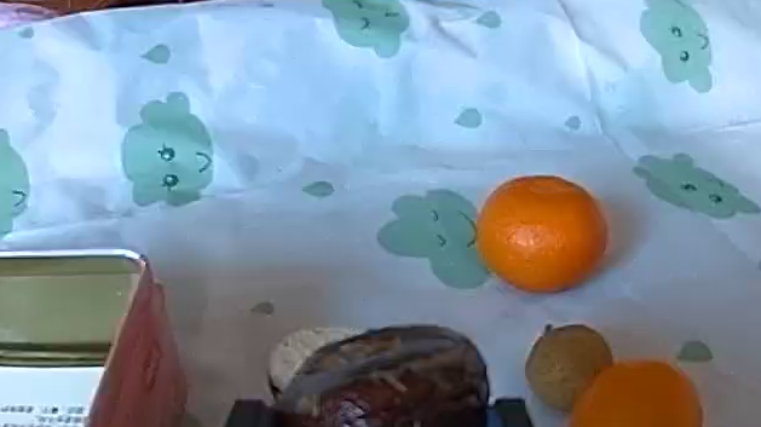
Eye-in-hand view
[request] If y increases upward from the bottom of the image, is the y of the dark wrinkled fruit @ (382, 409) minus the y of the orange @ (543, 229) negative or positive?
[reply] negative
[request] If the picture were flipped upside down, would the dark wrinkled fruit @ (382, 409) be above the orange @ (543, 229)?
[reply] yes
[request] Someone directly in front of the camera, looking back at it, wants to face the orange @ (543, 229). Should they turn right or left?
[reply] left
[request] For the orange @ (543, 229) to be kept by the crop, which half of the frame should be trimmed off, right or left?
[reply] left
